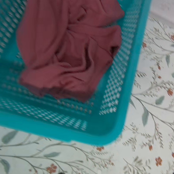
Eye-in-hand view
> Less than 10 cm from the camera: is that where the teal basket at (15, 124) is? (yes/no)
No.
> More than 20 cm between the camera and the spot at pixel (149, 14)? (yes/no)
Yes.
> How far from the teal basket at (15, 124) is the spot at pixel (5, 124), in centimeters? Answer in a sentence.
A straight line from the spot at pixel (5, 124) to the teal basket at (15, 124) would be 1.1 cm long.
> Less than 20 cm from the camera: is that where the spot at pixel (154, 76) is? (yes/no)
No.
